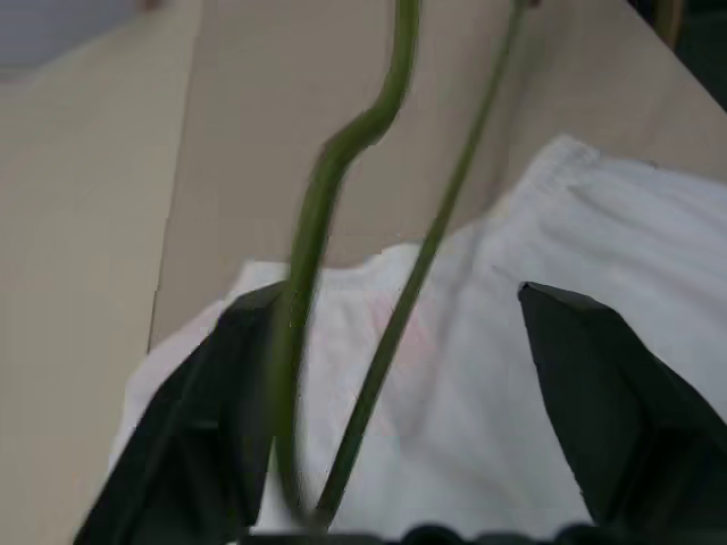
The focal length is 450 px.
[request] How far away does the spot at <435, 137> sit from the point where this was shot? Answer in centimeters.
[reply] About 30.3 cm
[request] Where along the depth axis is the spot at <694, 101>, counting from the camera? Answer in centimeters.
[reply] About 24.7 cm
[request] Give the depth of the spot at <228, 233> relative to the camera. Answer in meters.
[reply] About 0.336 m
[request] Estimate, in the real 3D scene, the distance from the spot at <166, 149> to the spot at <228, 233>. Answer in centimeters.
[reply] About 16.1 cm
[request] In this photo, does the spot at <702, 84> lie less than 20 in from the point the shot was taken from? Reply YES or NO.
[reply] YES
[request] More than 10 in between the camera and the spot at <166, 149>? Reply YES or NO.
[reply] YES
